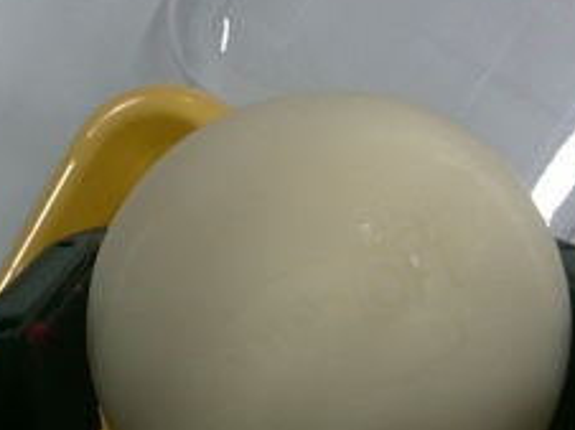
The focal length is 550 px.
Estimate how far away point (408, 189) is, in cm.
6.8
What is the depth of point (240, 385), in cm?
6.8
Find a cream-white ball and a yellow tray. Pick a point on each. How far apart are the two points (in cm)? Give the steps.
Cream-white ball: pixel (329, 319), depth ≈ 6.6 cm
Yellow tray: pixel (143, 123), depth ≈ 12.0 cm
Difference across the image ≈ 4.9 cm
Depth difference = 12.0 - 6.6 = 5.4 cm
Distance = √(difference across the image² + depth difference²) = √(4.9² + 5.4²) = 7.3 cm
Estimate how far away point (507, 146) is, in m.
0.150
